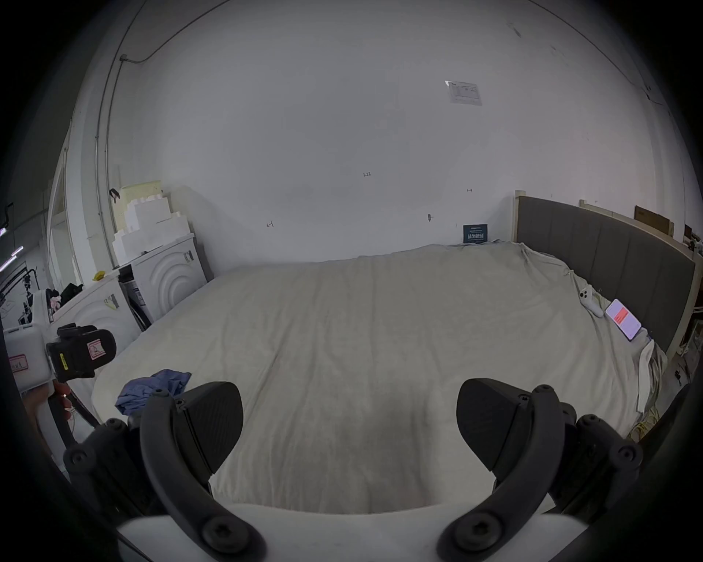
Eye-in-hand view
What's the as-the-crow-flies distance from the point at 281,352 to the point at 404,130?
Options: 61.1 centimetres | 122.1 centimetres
122.1 centimetres
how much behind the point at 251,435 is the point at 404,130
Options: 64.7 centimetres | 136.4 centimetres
64.7 centimetres
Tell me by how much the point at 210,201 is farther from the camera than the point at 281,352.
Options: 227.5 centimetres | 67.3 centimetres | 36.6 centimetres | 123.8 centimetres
67.3 centimetres
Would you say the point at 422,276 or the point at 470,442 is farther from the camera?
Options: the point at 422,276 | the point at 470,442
the point at 422,276
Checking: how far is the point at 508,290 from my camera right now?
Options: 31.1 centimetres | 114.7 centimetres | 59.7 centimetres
59.7 centimetres
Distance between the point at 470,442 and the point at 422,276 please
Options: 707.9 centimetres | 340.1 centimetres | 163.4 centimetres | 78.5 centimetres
78.5 centimetres
